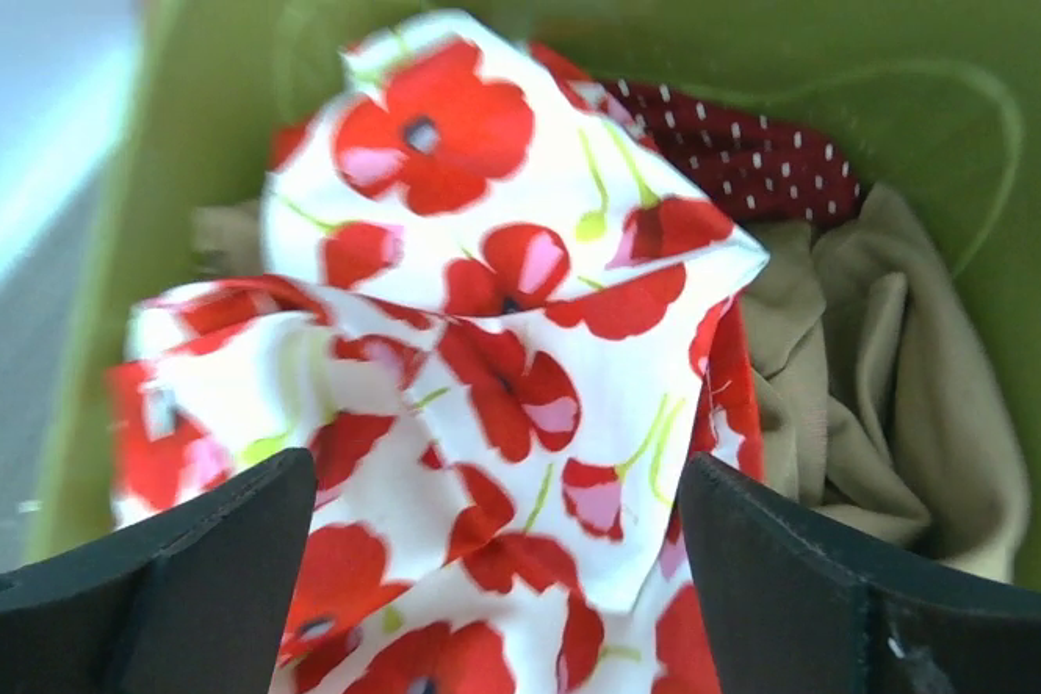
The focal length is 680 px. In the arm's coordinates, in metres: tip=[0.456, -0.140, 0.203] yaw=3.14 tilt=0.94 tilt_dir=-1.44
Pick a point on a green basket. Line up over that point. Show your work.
Green basket: pixel (994, 102)
Going straight down, the gripper lands at: (531, 451)
Error right in the image ≈ 0.137 m
Error up in the image ≈ 0.102 m
Image right, in the arm's axes = (cos(yaw), sin(yaw)) = (cos(3.14), sin(3.14)) = (-1.000, 0.002)
Image up, in the arm's axes = (-sin(yaw), cos(yaw)) = (-0.002, -1.000)
Move = error right × image right + error up × image up = 0.137 × (-1.000, 0.002) + 0.102 × (-0.002, -1.000) = (-0.137, -0.102) m
New position = tip + move = (0.456, -0.140) + (-0.137, -0.102) = (0.319, -0.242) m
Length of the move = √((-0.137)² + (-0.102)²) = 0.171 m
Lined up to begin with (within 0.02 m)? 0.171 ≥ 0.02, so no
